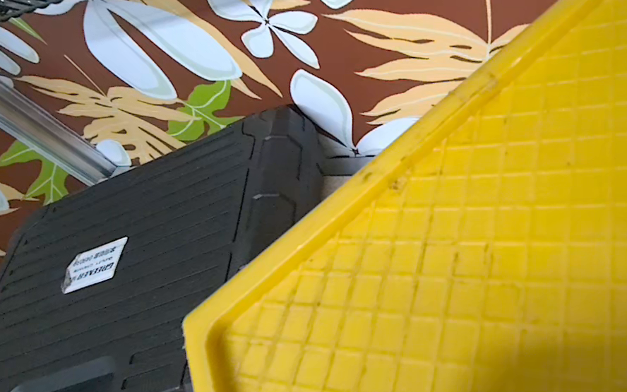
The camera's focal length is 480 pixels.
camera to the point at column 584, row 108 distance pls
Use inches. 4.9 inches.
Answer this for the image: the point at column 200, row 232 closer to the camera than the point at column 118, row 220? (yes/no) yes
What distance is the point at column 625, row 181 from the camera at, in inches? Somewhere near 4.2 inches.
